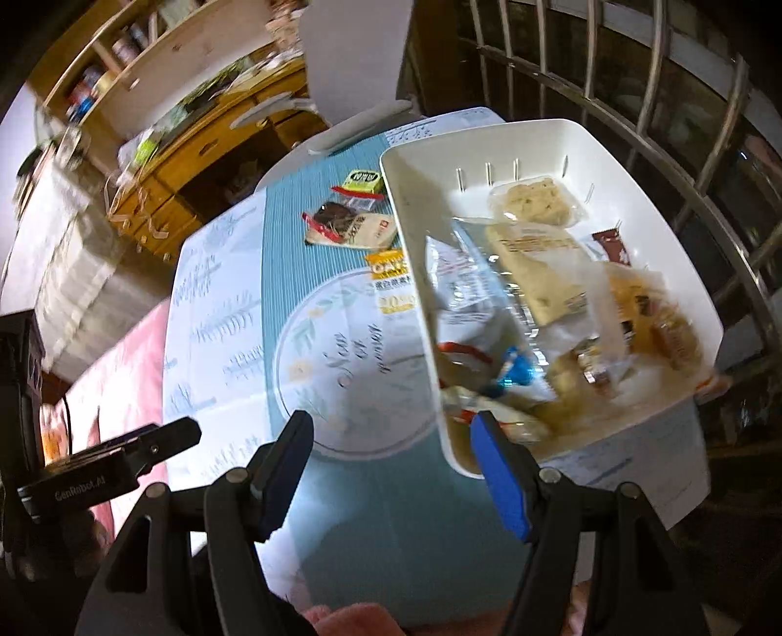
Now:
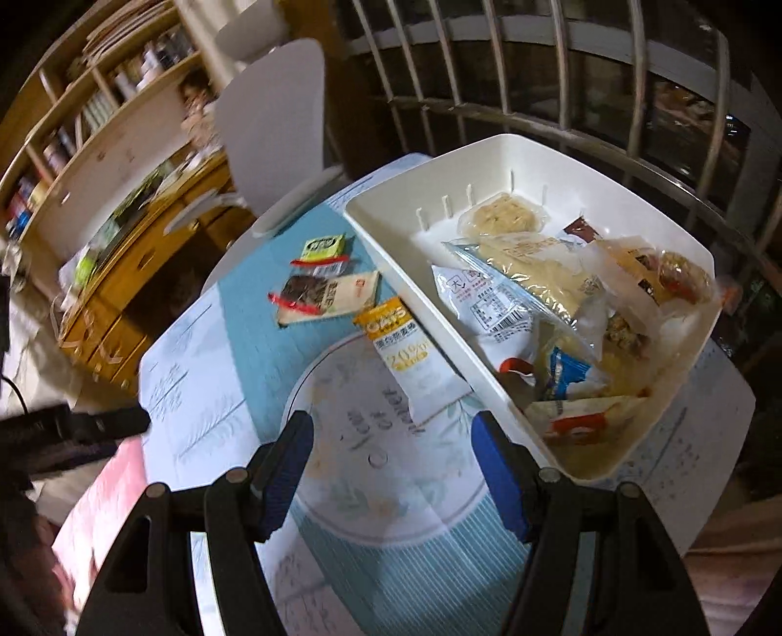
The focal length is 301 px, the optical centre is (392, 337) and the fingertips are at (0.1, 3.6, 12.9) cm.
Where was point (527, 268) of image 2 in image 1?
[517, 264]
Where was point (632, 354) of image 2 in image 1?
[592, 384]
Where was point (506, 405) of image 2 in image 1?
[433, 378]
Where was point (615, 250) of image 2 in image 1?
[619, 278]
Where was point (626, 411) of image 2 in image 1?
[531, 433]
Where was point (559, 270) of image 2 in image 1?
[555, 276]
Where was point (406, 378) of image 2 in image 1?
[388, 322]
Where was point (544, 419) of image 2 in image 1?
[454, 404]
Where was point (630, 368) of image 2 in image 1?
[582, 396]
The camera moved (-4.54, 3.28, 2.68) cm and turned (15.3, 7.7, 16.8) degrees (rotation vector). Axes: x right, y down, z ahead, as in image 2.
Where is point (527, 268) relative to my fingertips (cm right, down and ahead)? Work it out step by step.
Same point in image 1: (517, 264)
Lens distortion: too large to triangulate
Depth by eye: about 19.8 cm
Right of the camera: about 9.7 cm
Down from the camera: about -5.0 cm
Offset = (right, down, depth) - fingertips = (9.7, -5.0, 19.8) - (0.1, 3.6, 12.9) = (9.6, -8.6, 6.9) cm
Between the fingers? no
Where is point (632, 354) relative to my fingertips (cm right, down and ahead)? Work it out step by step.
Same point in image 1: (592, 384)
Lens distortion: too large to triangulate
Depth by eye: about 18.4 cm
Right of the camera: about 19.2 cm
Down from the camera: about 1.3 cm
Offset = (right, down, depth) - fingertips = (19.2, 1.3, 18.4) - (0.1, 3.6, 12.9) = (19.1, -2.3, 5.5) cm
Between the fingers? no
